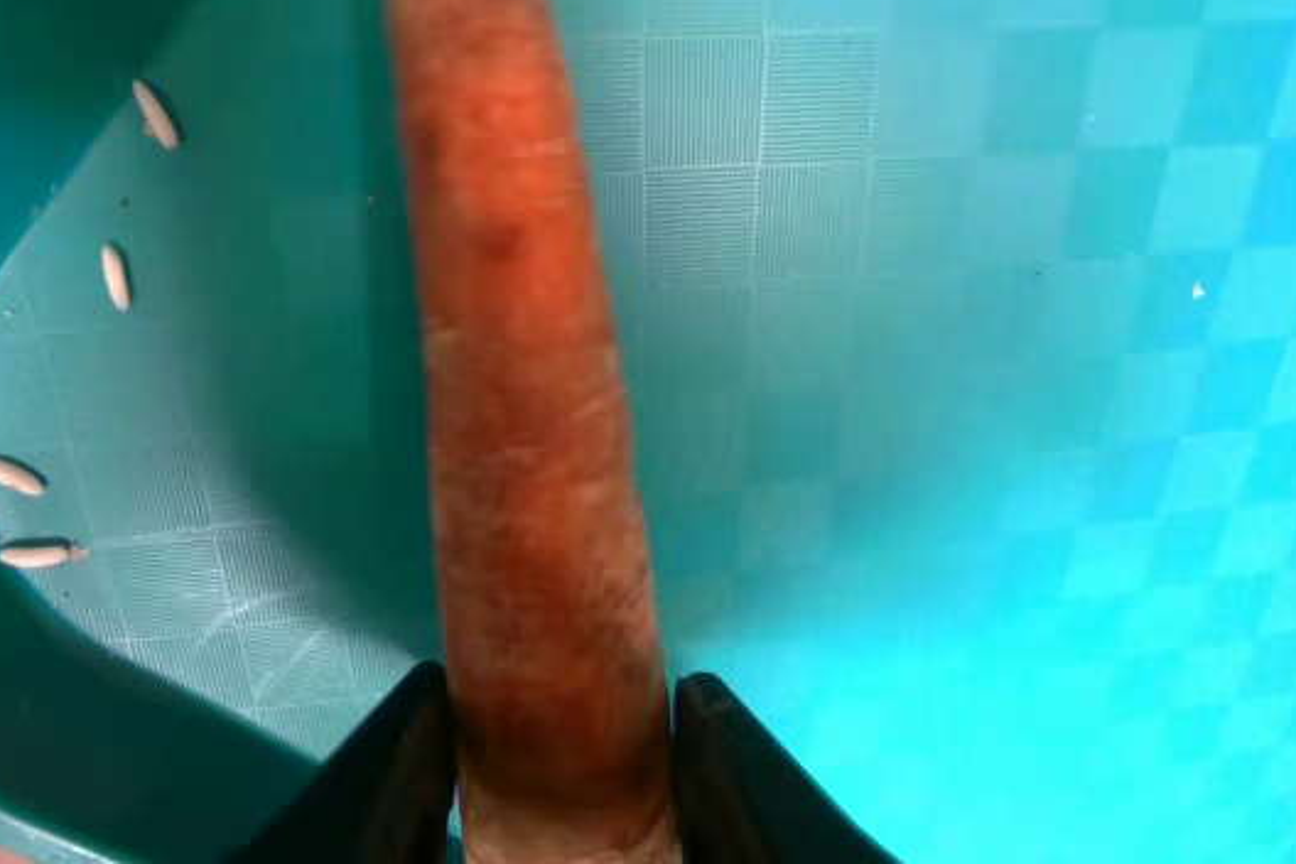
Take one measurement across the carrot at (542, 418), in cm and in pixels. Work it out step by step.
Physical span ≈ 2.0 cm
Endpoints: (430, 430), (626, 410)
Span in the image = √((626 - 430)² + (430 - 410)²) = 197 px
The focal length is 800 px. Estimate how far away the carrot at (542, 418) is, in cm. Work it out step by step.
Distance from the camera = focal length × physical span / span in the image = 800 × 2.0 / 197 = 8.1 cm
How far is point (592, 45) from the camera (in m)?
0.079
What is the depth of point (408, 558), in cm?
9.6
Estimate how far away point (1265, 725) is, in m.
0.135
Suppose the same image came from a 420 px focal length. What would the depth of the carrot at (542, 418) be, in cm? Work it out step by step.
Distance from the camera = focal length × physical span / span in the image = 420 × 2.0 / 197 = 4.3 cm
